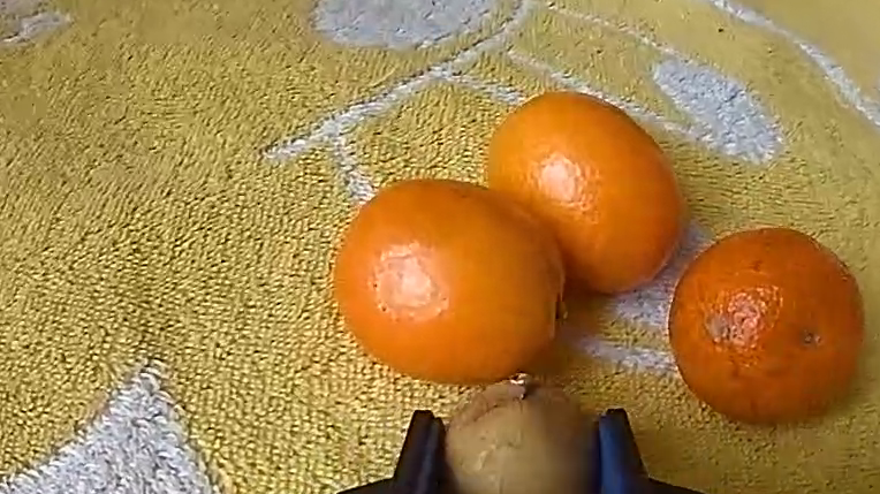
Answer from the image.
Give me the range from the camera to the gripped orange @ (445, 273). Measure in cm. Return JSON.
=> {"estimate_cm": 11.8}
Is the gripped orange @ (445, 273) small enough across to fit a 2 centimeters opening? Return JSON.
=> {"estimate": false}
